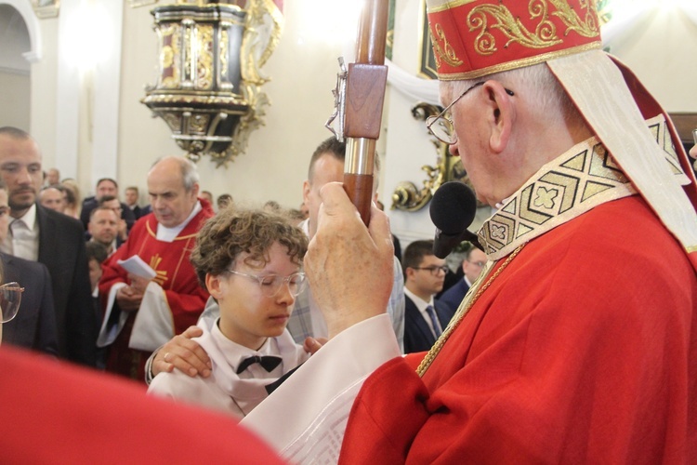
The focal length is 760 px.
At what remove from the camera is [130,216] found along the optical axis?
8953 mm

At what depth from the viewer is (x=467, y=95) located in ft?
4.89

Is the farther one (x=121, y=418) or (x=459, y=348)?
(x=459, y=348)

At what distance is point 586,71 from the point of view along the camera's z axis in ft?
4.58

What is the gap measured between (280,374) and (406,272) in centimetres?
219

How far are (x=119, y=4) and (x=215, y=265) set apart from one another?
963 cm

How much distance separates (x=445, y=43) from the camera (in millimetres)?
1572

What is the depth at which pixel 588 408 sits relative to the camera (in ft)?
3.76

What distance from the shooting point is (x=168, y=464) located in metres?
0.38

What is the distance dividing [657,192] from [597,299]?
26 centimetres

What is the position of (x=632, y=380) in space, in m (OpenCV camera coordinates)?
(0.42, 0.22, 1.13)

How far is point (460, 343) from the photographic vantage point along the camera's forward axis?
53.6 inches

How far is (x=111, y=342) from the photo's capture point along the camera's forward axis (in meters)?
4.10

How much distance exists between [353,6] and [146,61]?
14.3 feet

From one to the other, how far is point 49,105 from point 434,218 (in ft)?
37.7

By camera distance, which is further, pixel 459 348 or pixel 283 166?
pixel 283 166

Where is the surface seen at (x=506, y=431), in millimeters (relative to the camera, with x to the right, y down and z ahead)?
(231, 293, 1112)

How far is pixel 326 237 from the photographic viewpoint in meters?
1.45

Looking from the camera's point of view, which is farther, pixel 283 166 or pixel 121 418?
pixel 283 166

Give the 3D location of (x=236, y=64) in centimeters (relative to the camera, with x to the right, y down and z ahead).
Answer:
(-129, -193, 871)

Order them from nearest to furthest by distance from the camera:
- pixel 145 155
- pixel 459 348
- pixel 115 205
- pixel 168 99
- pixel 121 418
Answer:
1. pixel 121 418
2. pixel 459 348
3. pixel 115 205
4. pixel 168 99
5. pixel 145 155

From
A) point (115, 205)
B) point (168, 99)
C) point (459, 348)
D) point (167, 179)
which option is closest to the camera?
point (459, 348)

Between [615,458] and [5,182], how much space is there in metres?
2.99
